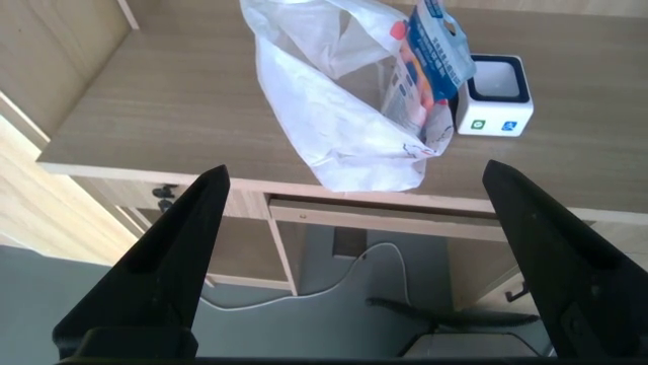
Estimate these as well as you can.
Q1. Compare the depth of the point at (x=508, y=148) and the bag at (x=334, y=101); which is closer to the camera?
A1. the bag at (x=334, y=101)

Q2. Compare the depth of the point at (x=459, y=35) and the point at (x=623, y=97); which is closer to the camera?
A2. the point at (x=459, y=35)

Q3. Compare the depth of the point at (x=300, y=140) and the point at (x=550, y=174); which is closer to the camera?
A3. the point at (x=300, y=140)

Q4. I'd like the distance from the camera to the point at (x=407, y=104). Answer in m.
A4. 0.414 meters

